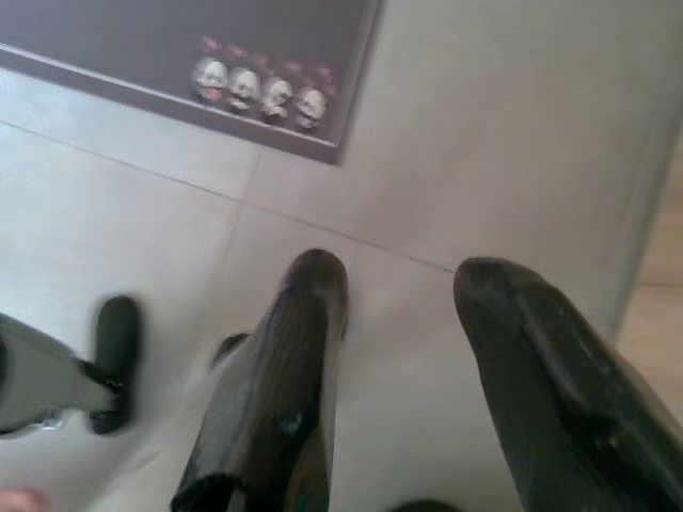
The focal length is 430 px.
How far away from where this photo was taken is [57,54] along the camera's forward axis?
588 millimetres

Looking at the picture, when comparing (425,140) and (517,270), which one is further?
(425,140)

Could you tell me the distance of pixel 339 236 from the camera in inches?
24.45

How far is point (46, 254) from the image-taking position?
1.965 feet

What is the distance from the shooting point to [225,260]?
61.2 centimetres

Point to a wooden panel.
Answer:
(656, 266)

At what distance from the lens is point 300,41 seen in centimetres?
60.1

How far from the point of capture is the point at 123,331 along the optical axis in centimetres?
58.2

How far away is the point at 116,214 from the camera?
0.602 m

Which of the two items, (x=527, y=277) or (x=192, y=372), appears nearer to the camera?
(x=527, y=277)

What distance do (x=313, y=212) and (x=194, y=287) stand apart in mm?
199

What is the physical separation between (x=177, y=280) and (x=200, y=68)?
29.6cm

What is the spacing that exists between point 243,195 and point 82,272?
24.9 centimetres

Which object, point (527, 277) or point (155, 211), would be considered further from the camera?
point (155, 211)

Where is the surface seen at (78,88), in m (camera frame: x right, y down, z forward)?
(-0.361, -0.225, 0.591)

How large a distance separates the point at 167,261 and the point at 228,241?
91 mm

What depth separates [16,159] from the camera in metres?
0.592

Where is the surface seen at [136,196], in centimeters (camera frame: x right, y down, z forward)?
(-28.7, -7.6, 60.3)
